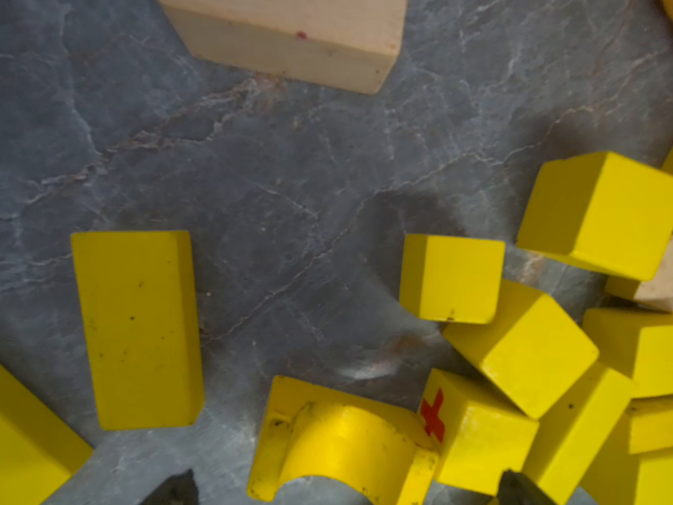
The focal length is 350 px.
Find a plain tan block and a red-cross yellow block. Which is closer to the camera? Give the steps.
Plain tan block: pixel (322, 39), depth ≈ 8.7 cm
Red-cross yellow block: pixel (480, 433), depth ≈ 11.4 cm
Compare the depths: 8.7 < 11.4
Answer: plain tan block
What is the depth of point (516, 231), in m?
0.131
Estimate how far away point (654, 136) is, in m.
0.130
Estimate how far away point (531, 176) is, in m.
0.128
